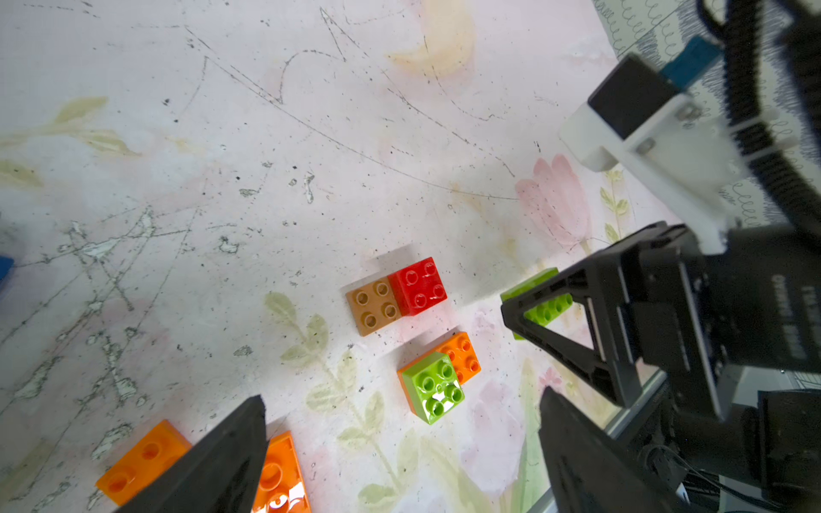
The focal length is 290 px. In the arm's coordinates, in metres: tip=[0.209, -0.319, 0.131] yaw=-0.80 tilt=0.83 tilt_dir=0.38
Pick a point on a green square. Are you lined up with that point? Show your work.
Green square: pixel (429, 380)
Spot straight below the gripper: (338, 372)
Gap right in the image ≈ 0.056 m
Gap up in the image ≈ -0.004 m
Image right, in the arm's axes = (cos(yaw), sin(yaw)) = (cos(-0.80), sin(-0.80)) = (0.697, -0.717)
Image up, in the arm's axes = (-sin(yaw), cos(yaw)) = (0.717, 0.697)
Move = gap right × image right + gap up × image up = 0.056 × (0.697, -0.717) + (-0.004) × (0.717, 0.697) = (0.036, -0.043) m
Goal = tip + move = (0.209, -0.319) + (0.036, -0.043) = (0.245, -0.362) m
Length of the move = √(0.036² + (-0.043)²) = 0.056 m
Lined up (within 0.02 m)? 0.056 ≥ 0.02, so no
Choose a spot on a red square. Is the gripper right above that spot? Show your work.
Red square: pixel (417, 285)
Spot straight below the gripper: (338, 372)
Gap right in the image ≈ 0.047 m
Gap up in the image ≈ 0.056 m
Image right, in the arm's axes = (cos(yaw), sin(yaw)) = (cos(-0.80), sin(-0.80)) = (0.697, -0.717)
Image up, in the arm's axes = (-sin(yaw), cos(yaw)) = (0.717, 0.697)
Move = gap right × image right + gap up × image up = 0.047 × (0.697, -0.717) + 0.056 × (0.717, 0.697) = (0.073, 0.005) m
Goal = tip + move = (0.209, -0.319) + (0.073, 0.005) = (0.282, -0.314) m
Length of the move = √(0.073² + 0.005²) = 0.073 m
Lined up (within 0.02 m)? 0.073 ≥ 0.02, so no
